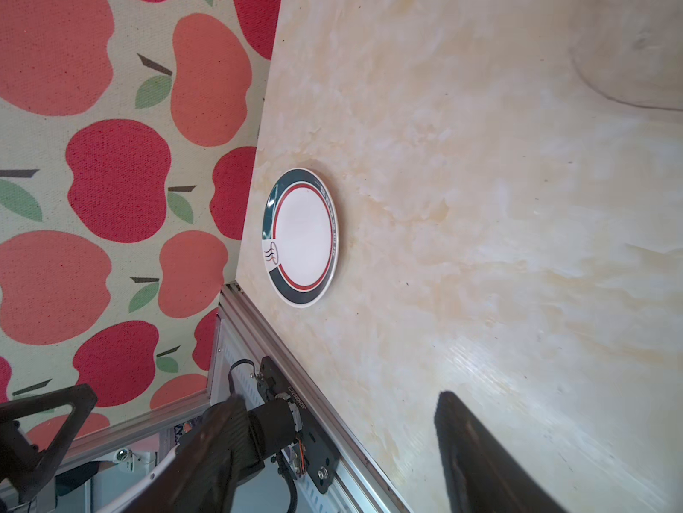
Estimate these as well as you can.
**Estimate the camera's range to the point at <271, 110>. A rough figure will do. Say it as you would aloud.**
Four hundred sixty-three millimetres

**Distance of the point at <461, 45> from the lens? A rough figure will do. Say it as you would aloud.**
Two hundred forty-one millimetres

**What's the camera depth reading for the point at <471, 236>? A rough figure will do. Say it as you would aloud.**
Two hundred forty-four millimetres

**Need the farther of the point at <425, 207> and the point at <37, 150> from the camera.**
The point at <37, 150>

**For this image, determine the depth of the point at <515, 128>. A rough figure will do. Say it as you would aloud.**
Two hundred sixteen millimetres

